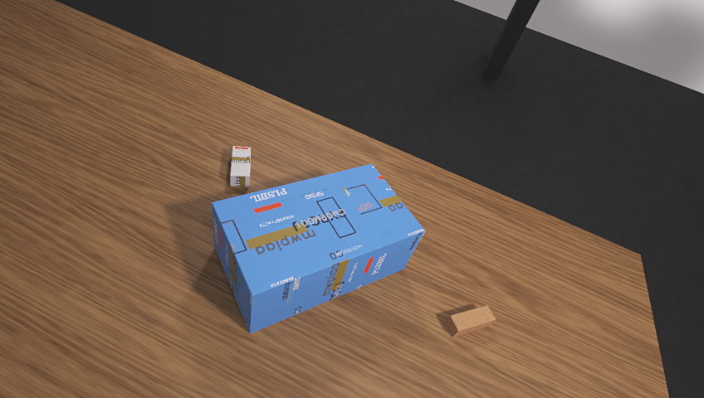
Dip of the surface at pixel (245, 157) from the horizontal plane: 1°
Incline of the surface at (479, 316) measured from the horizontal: 0°
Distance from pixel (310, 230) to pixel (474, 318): 235 mm
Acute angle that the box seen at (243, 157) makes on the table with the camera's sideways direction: 81°
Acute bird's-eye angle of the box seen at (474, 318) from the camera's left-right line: 20°
